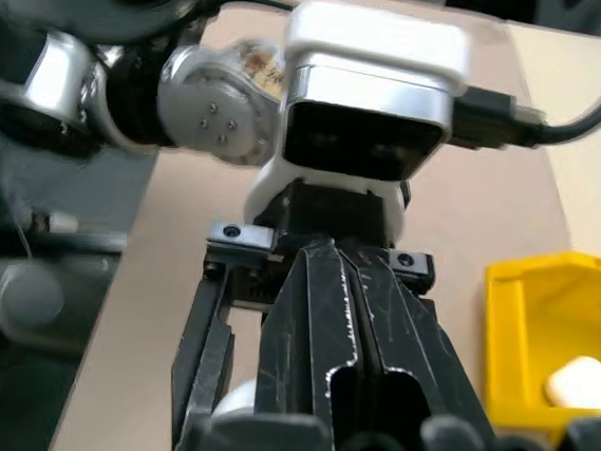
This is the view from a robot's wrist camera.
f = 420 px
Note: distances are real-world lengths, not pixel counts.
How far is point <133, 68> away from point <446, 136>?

20.3 cm

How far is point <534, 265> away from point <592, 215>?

18.4 cm

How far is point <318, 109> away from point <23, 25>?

24.1 cm

